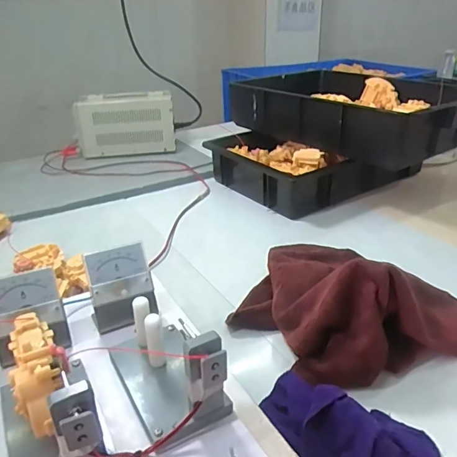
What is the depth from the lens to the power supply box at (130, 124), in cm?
113.6
